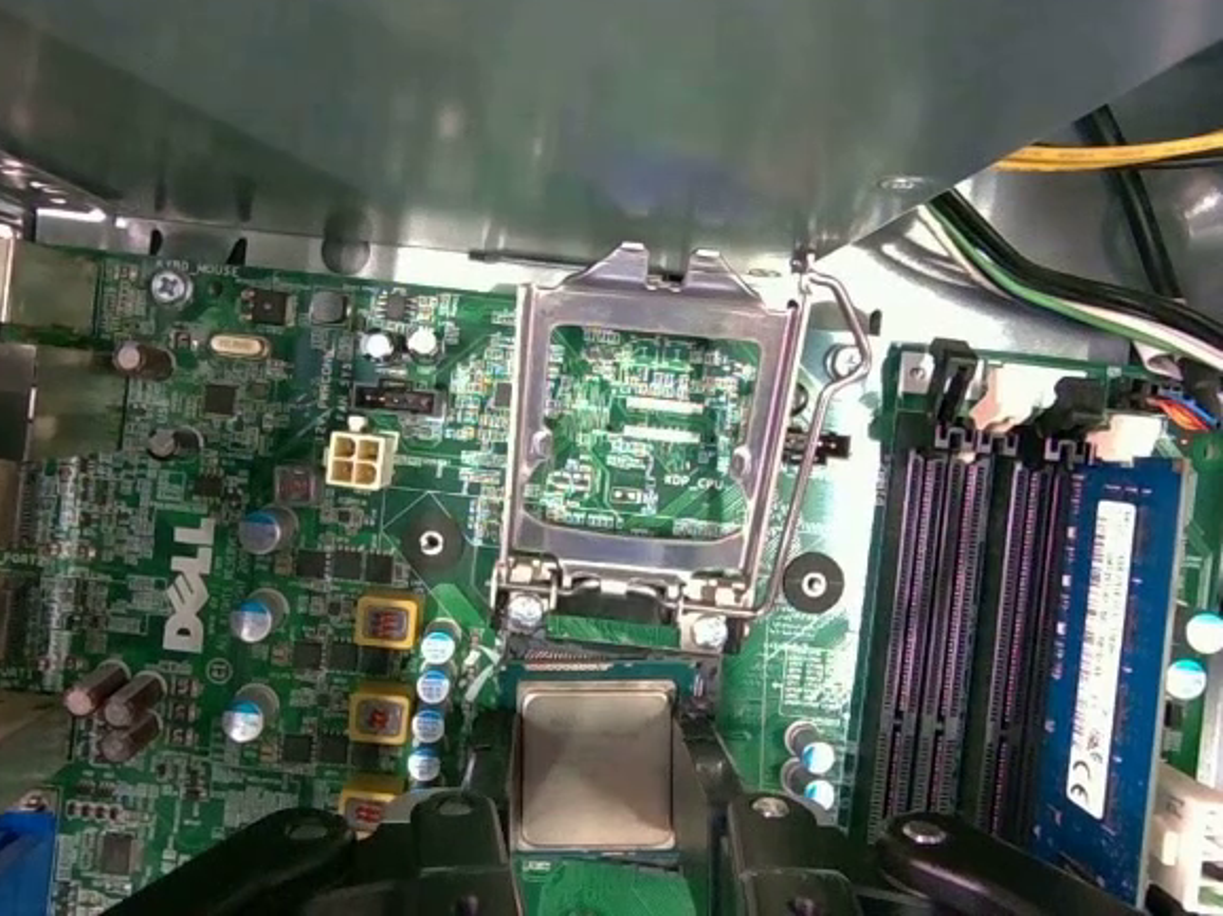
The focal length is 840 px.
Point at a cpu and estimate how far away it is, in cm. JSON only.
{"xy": [593, 758], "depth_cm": 15.5}
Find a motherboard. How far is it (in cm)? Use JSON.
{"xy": [295, 534], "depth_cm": 16.3}
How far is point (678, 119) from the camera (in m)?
0.085
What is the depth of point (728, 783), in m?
0.123
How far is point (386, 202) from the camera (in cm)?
13.3
